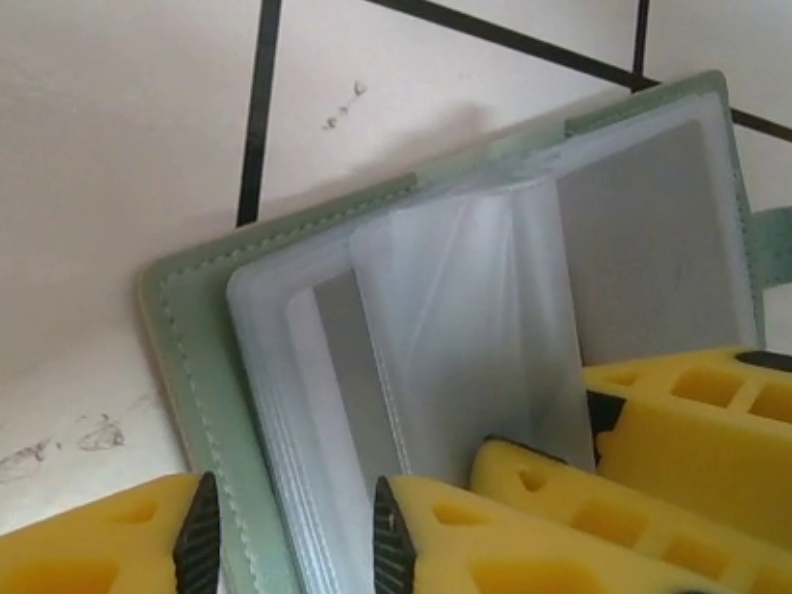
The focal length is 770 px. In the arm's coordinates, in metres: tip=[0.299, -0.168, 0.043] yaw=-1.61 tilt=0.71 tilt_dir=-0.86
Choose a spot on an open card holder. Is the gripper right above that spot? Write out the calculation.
Open card holder: pixel (187, 380)
Going straight down, the gripper lands at: (179, 443)
Offset right in the image: about 0.002 m
Offset up in the image: about 0.010 m
Image right, in the arm's axes = (cos(yaw), sin(yaw)) = (cos(-1.61), sin(-1.61)) = (-0.039, -0.999)
Image up, in the arm's axes = (-sin(yaw), cos(yaw)) = (0.999, -0.039)
Move = offset right * image right + offset up * image up = 0.002 * (-0.039, -0.999) + 0.010 * (0.999, -0.039) = (0.010, -0.002) m
Target = tip + move = (0.299, -0.168) + (0.010, -0.002) = (0.309, -0.170) m
Distance to move = sqrt(0.010^2 + (-0.002)^2) = 0.010 m
Lined up (within 0.02 m)? 0.010 < 0.02, so yes
